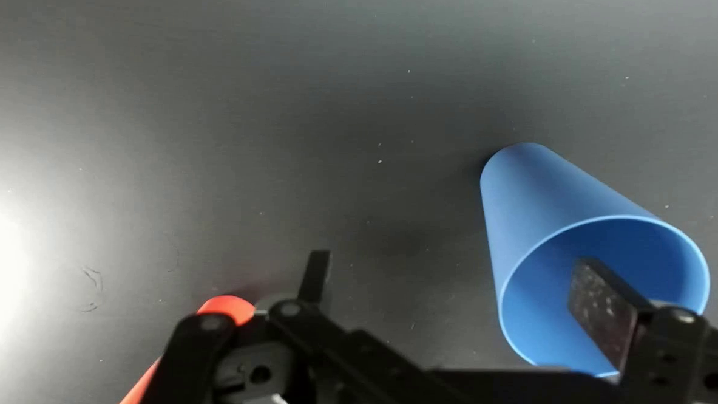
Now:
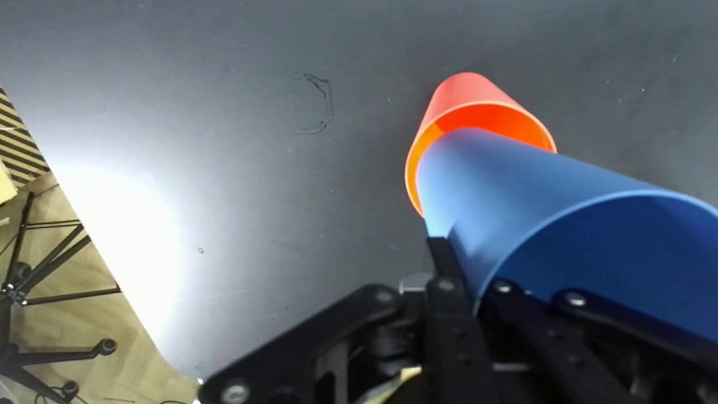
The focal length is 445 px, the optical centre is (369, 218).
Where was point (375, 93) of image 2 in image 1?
[146, 290]
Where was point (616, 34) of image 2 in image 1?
[365, 295]
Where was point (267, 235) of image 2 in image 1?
[29, 383]
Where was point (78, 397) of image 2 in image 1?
out of view
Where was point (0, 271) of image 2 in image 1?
out of view
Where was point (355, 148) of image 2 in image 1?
[124, 329]
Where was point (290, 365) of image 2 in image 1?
on the gripper
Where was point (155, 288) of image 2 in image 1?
out of view
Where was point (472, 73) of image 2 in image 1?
[238, 295]
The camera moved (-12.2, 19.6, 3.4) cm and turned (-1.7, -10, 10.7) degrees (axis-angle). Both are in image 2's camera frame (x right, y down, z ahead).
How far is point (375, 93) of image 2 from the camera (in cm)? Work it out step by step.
Match in image 1: (146, 290)
Lens distortion: small
With the camera's turn undone = (146, 290) rotated by (1.7, 10, -10.7) degrees = (251, 303)
Parallax in y = 303 - 93 = 210 px
Pixels from centre = 303 - 218 = 85 px
Depth = (focal length * move down - pixels from centre * move ahead) / parallax = (445 * 19.6 - 85 * 3.4) / 210 = (8722 - 289) / 210 = 8433 / 210 = 40.2 cm
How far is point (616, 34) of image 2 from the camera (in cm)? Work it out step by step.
Match in image 1: (365, 295)
Lens distortion: small
With the camera's turn undone = (365, 295) rotated by (1.7, 10, -10.7) degrees = (456, 275)
Parallax in y = 275 - 34 = 241 px
Pixels from centre = 275 - 218 = 57 px
Depth = (focal length * move down - pixels from centre * move ahead) / parallax = (445 * 19.6 - 57 * 3.4) / 241 = (8722 - 193.8) / 241 = 8528.2 / 241 = 35.4 cm
